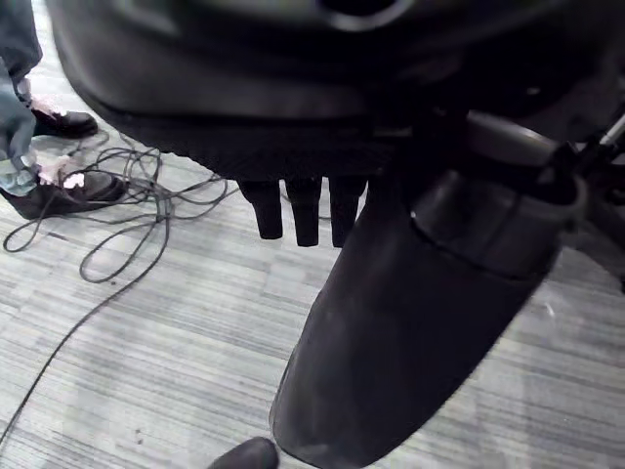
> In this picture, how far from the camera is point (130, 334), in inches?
It's roughly 24.8 inches from the lens.
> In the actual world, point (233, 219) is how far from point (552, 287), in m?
My estimate is 0.856 metres.
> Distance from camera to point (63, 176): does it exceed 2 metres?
nope
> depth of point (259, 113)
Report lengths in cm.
About 5.8 centimetres.
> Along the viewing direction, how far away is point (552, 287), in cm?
The depth is 76.6 centimetres.
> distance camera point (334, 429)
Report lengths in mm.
92 millimetres, roughly.
